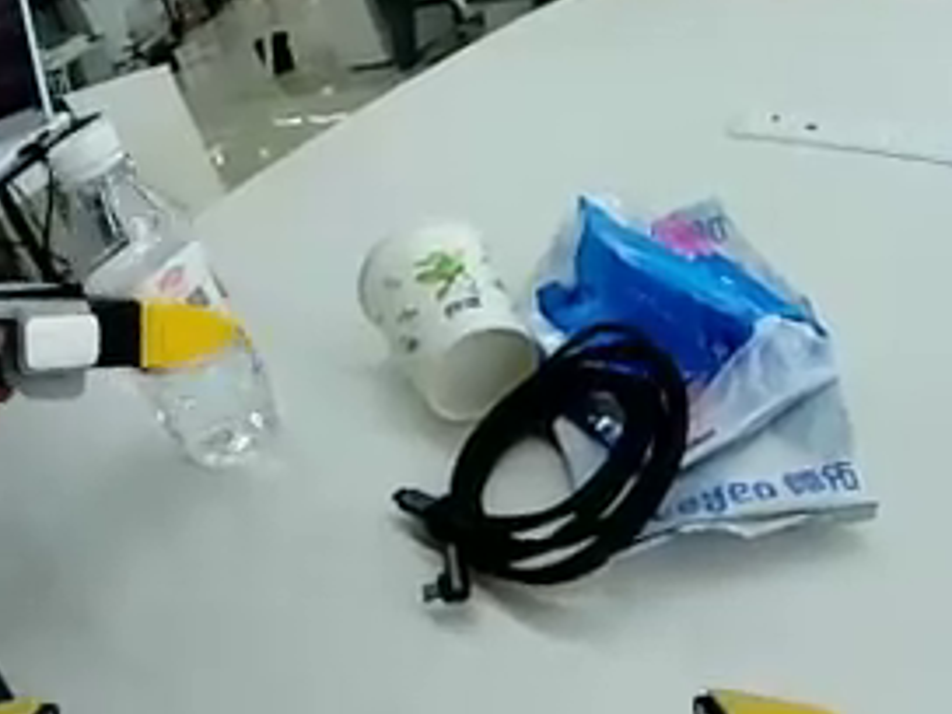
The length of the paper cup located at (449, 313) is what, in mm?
92
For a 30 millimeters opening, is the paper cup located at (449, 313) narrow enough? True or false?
False.
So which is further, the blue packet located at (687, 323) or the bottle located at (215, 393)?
bottle
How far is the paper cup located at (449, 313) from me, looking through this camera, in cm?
31.0
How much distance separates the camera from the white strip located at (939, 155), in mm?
372
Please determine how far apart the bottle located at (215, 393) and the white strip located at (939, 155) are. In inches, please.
19.1
